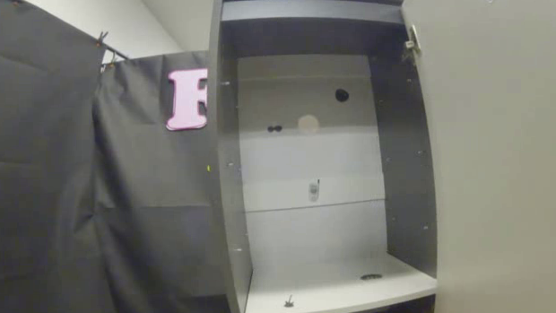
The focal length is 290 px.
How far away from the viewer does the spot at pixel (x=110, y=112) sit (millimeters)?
The depth is 1184 millimeters.
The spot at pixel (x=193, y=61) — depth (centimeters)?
Approximately 136.5 centimeters.
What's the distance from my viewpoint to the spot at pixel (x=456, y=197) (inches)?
The depth is 15.7 inches.
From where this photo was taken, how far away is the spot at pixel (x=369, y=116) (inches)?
Approximately 29.9 inches.
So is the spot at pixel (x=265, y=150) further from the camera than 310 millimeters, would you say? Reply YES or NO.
YES
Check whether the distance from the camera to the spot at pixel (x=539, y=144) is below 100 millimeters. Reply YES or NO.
NO
